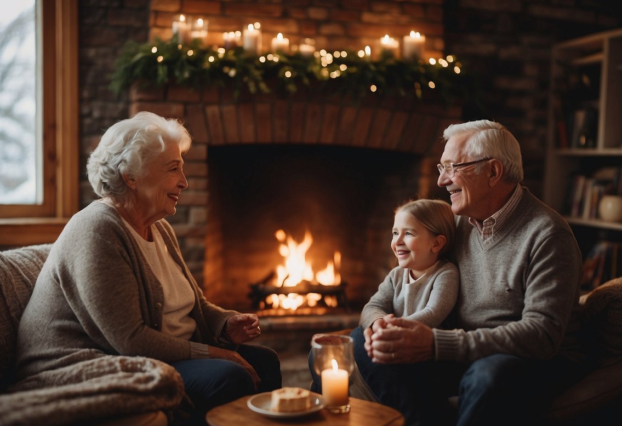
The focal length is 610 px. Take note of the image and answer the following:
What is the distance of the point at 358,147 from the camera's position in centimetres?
335

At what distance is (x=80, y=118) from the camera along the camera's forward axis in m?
3.13

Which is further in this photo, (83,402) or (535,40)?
(535,40)

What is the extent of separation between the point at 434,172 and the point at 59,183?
6.48 feet

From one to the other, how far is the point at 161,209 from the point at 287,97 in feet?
4.52

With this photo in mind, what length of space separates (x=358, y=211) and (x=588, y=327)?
1.90m

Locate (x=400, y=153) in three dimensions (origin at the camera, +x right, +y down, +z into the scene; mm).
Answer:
(511, -341, 3478)

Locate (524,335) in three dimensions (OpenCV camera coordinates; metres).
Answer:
(0.56, 0.32, 1.63)

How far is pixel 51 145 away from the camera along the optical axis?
10.2 feet

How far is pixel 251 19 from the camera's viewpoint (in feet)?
10.3

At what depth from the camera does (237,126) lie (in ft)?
10.1

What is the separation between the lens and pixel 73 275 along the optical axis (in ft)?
5.37

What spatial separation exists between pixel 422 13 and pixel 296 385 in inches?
81.4

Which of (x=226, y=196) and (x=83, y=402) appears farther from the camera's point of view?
(x=226, y=196)

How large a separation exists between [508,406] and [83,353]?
113cm

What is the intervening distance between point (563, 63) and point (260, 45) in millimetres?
1765

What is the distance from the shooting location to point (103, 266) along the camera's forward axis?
63.8 inches

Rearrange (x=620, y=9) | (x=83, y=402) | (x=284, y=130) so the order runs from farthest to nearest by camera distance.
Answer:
(x=620, y=9) → (x=284, y=130) → (x=83, y=402)

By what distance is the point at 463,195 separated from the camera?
6.10ft

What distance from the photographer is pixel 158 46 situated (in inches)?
114

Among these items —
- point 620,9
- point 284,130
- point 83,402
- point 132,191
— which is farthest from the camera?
point 620,9

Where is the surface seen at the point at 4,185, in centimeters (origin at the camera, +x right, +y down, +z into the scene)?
(-156, -14, 310)
